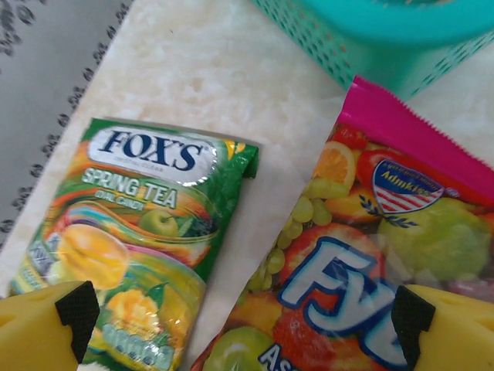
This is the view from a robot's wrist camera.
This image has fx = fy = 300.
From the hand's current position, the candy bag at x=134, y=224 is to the left.
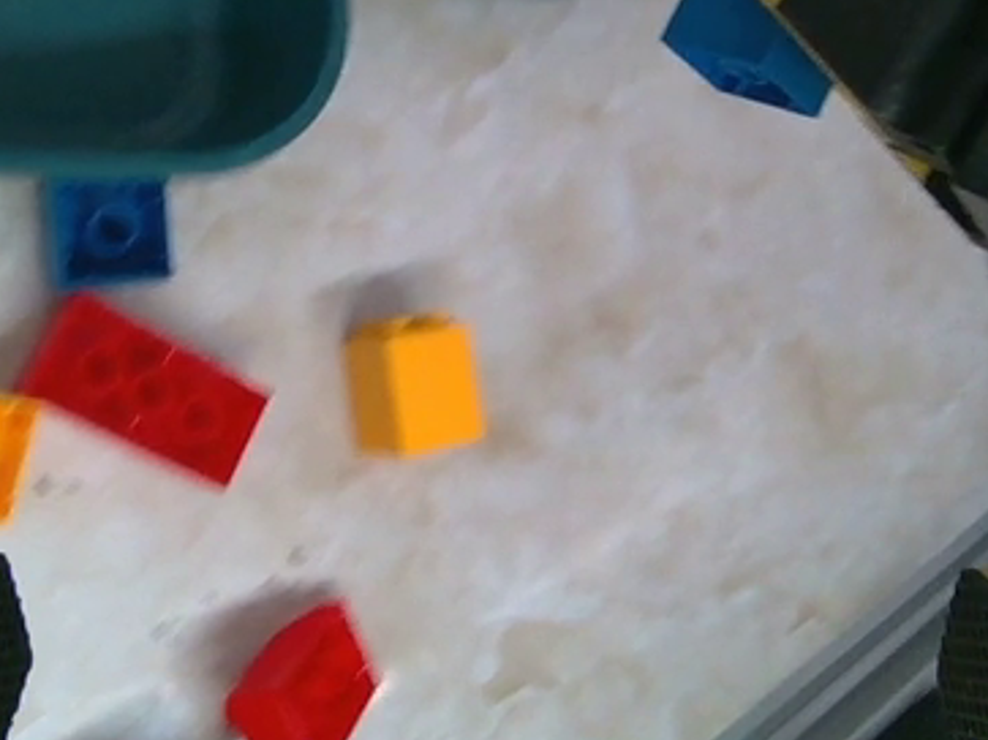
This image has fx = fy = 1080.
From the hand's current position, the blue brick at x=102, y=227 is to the left.
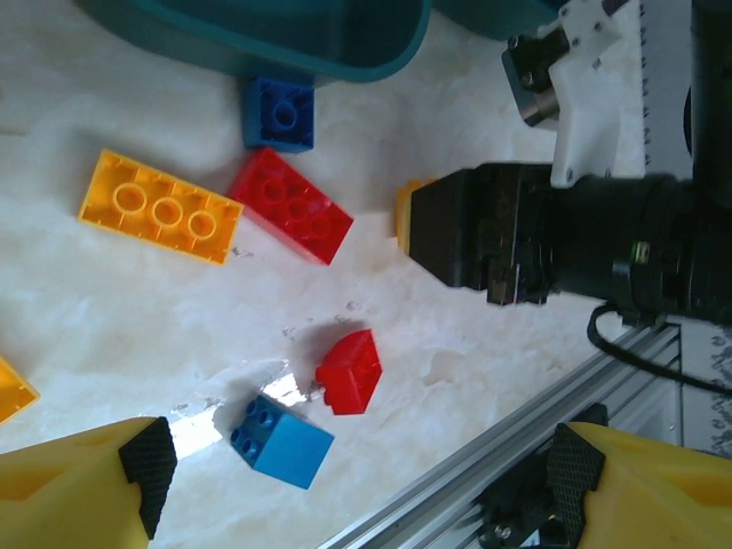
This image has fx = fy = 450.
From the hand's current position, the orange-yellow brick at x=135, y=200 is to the left.
